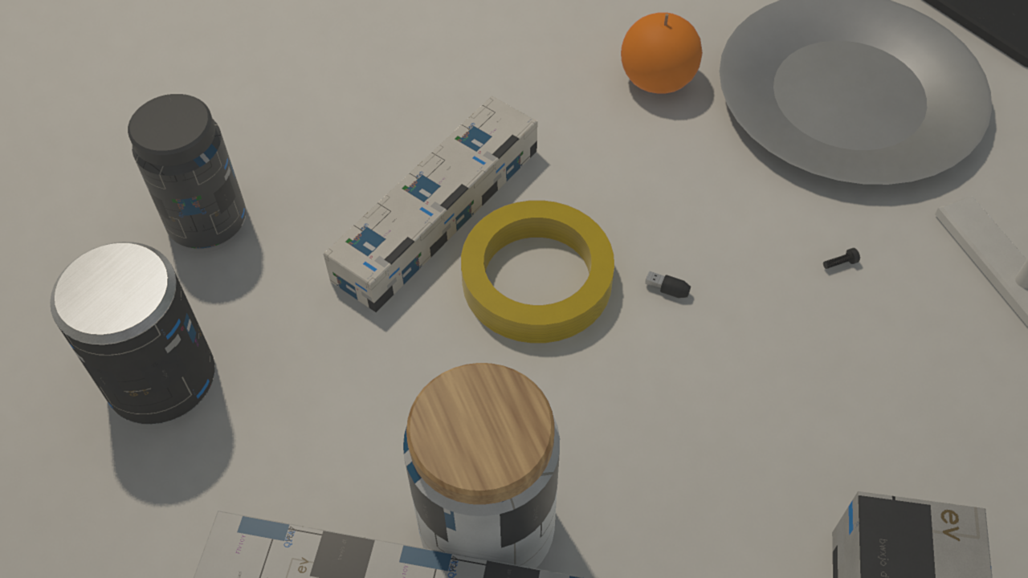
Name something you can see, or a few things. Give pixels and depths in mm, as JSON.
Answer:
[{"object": "plate", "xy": [855, 89], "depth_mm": 883}, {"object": "can", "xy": [134, 331], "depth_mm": 634}]

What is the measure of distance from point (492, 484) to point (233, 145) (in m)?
0.432

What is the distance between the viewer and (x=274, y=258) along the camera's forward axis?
79.6 cm

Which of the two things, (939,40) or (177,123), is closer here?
(177,123)

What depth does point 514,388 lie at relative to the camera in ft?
1.892

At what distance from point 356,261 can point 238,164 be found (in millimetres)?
163

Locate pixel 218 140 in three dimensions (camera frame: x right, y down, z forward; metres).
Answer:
(-0.202, -0.101, 0.741)

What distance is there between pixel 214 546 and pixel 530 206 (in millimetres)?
327

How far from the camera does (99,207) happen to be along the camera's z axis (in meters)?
0.823

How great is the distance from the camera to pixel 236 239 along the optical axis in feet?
2.643

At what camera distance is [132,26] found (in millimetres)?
935

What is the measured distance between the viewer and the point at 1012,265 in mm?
774

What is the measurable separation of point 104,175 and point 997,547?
26.94 inches

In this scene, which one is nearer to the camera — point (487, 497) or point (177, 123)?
point (487, 497)

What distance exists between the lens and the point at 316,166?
2.773 feet

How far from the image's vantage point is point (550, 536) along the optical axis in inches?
25.58

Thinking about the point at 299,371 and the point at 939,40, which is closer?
the point at 299,371

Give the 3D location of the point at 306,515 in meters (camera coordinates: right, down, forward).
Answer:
(-0.130, 0.143, 0.683)
